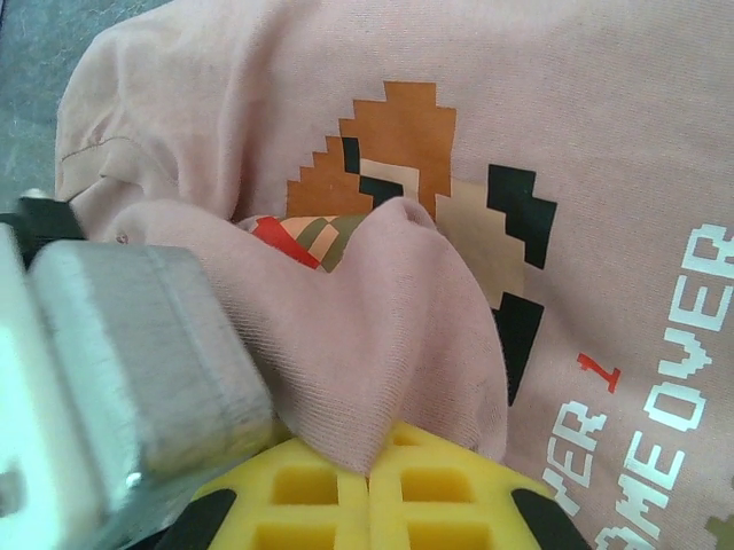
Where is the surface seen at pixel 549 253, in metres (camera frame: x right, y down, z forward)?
(0.051, -0.005, 0.129)

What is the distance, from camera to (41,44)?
31.6cm

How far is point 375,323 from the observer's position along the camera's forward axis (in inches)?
3.42

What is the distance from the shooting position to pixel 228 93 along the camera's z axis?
17.9 cm

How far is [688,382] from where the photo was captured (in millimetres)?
118

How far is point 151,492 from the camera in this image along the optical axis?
5.6 cm

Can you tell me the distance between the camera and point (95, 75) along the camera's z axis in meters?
0.25

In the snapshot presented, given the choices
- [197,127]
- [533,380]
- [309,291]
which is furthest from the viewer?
[197,127]

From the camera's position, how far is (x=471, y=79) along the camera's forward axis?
0.421ft

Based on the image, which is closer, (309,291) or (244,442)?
(244,442)

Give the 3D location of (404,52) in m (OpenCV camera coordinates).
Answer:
(0.010, -0.069, 0.141)

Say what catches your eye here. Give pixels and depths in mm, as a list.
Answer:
- shirt [379, 332]: 85 mm

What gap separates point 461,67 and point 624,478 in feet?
0.42

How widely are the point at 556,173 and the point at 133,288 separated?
10.7cm

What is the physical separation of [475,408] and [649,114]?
0.09 metres

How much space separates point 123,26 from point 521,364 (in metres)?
0.24

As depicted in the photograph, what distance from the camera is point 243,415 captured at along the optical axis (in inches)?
2.51

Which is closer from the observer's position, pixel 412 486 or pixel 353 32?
pixel 412 486
